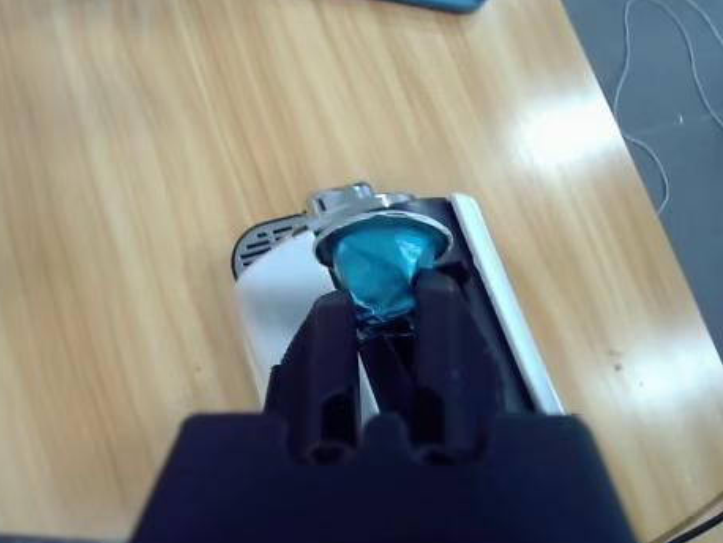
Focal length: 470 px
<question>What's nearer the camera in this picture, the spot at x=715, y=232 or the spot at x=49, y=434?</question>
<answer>spot at x=49, y=434</answer>
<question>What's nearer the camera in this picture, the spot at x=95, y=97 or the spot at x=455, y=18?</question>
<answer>spot at x=95, y=97</answer>
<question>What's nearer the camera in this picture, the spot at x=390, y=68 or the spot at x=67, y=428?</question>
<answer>spot at x=67, y=428</answer>
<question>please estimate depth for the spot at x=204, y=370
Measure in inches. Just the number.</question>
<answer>13.0</answer>
